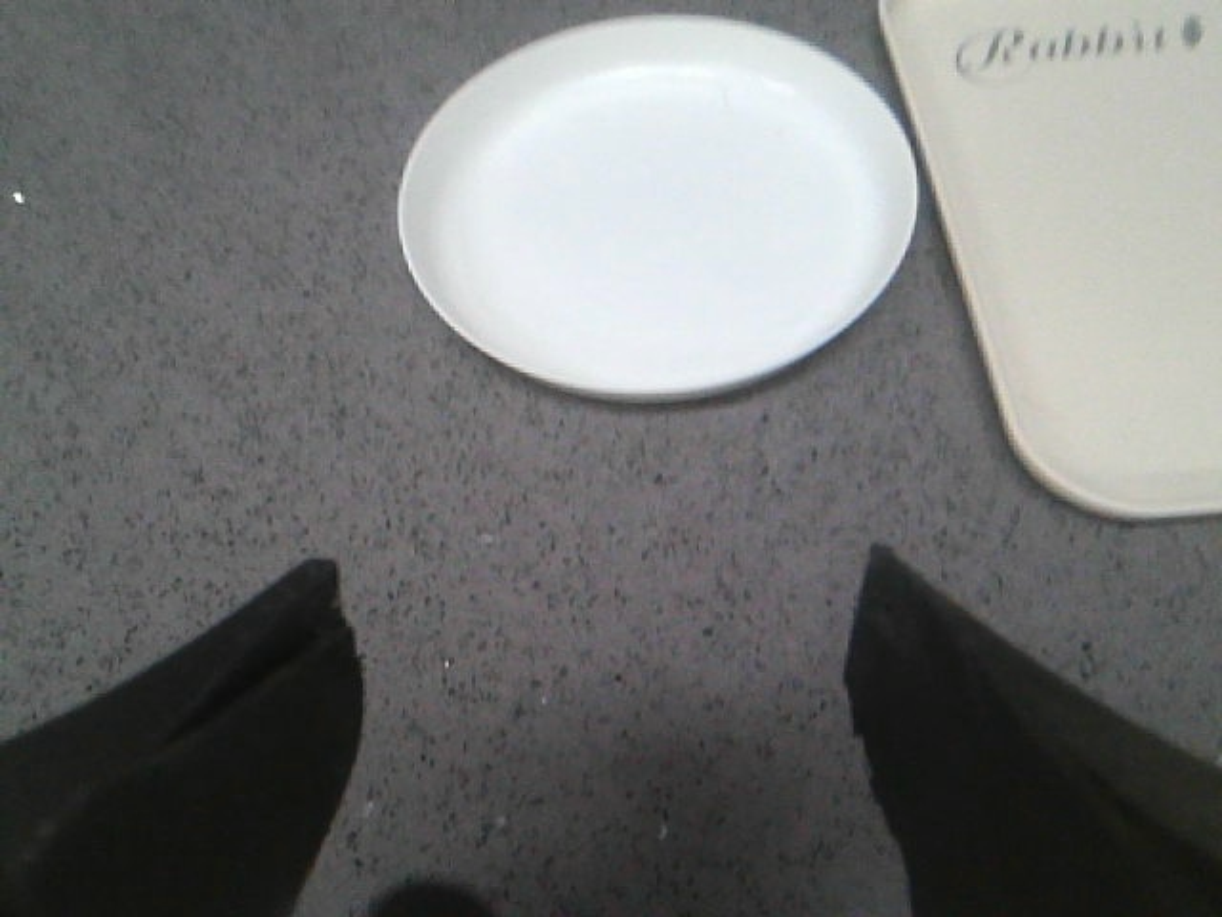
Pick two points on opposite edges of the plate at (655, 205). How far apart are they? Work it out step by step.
True size ≈ 18.0 cm
Edges: (400, 208), (915, 208)
Size in pixels = 915 − 400 = 515 px
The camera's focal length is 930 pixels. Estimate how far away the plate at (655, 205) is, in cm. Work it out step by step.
Depth = focal length × true size / size in pixels = 930 × 18.0 / 515 = 32.5 cm
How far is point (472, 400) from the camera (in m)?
0.32
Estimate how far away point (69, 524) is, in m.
0.30
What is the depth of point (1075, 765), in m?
0.07
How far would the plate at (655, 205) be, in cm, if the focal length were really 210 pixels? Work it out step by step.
Depth = focal length × true size / size in pixels = 210 × 18.0 / 515 = 7.3 cm
